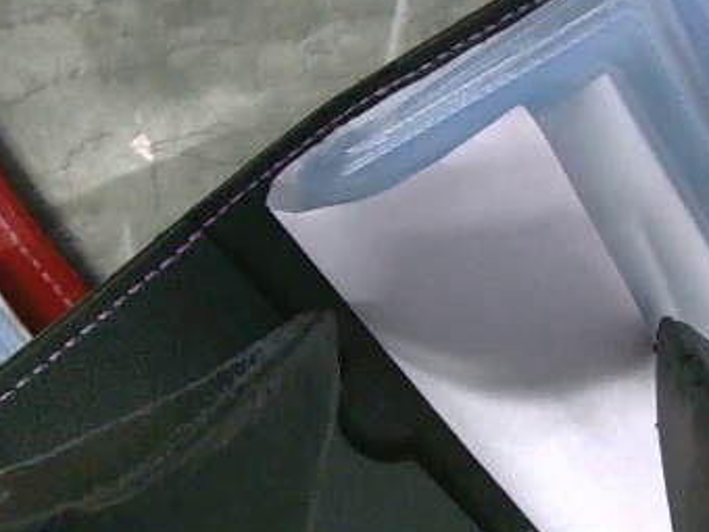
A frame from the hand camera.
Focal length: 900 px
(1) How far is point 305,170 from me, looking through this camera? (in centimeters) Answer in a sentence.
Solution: Point 305,170 appears at a camera distance of 14.6 cm.
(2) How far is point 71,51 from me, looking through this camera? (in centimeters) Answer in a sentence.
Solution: From the lens, point 71,51 is about 14.9 cm away.
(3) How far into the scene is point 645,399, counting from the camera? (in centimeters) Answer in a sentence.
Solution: Measured from the camera, point 645,399 is 14.6 cm away.
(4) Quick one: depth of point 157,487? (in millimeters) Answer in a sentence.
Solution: Seen from the camera, point 157,487 lies at a depth of 84 mm.
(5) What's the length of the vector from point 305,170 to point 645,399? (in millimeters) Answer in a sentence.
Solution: A straight line from point 305,170 to point 645,399 would be 67 mm long.
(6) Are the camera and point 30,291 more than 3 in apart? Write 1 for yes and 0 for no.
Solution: 1
